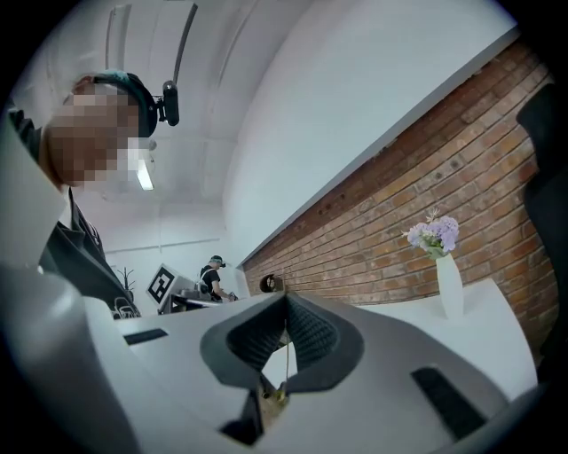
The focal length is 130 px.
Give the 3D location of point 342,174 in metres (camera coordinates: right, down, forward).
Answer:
(0.280, -0.260, 0.608)

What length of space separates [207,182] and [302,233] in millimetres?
2581

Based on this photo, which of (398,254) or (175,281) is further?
(398,254)

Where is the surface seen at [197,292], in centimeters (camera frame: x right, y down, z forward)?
(-16.5, 12.3, 21.2)

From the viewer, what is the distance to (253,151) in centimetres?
139.2

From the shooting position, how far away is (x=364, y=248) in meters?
0.652

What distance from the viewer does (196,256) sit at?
8.287ft

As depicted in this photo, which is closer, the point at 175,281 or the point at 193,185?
the point at 175,281

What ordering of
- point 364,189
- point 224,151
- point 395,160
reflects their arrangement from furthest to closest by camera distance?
1. point 224,151
2. point 364,189
3. point 395,160

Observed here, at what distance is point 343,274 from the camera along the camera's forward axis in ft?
2.531

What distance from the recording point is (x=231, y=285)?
8.393 feet

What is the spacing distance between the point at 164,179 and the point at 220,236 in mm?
1715

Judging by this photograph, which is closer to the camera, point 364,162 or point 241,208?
point 364,162

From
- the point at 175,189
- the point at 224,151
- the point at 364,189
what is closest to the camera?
the point at 364,189

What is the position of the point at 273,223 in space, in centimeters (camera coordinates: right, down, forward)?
(-9.9, -3.3, 114.0)

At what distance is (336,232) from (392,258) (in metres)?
0.348

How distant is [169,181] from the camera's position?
2.134 metres

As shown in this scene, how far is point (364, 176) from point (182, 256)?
3.246 m

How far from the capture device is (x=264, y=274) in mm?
1791

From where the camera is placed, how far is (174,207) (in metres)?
2.690

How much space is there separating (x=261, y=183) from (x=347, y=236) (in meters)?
0.937

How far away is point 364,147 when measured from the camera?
464 millimetres

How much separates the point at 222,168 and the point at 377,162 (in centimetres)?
264.4
